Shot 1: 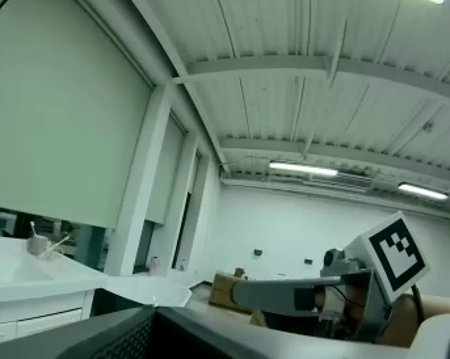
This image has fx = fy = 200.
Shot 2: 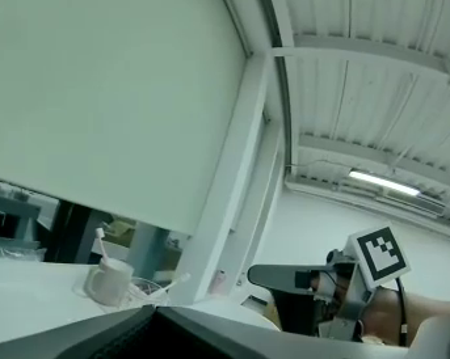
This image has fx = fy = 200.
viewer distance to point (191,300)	1.18 meters
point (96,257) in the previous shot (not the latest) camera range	1.71 meters
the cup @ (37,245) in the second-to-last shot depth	0.63 meters
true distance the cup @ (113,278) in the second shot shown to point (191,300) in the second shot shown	1.03 meters
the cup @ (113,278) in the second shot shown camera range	0.34 meters
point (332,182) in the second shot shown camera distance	4.62 meters
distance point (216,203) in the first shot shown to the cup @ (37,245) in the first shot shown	4.49 meters
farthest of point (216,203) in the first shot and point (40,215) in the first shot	point (216,203) in the first shot
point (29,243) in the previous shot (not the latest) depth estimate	0.62 meters
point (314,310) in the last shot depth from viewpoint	0.22 meters
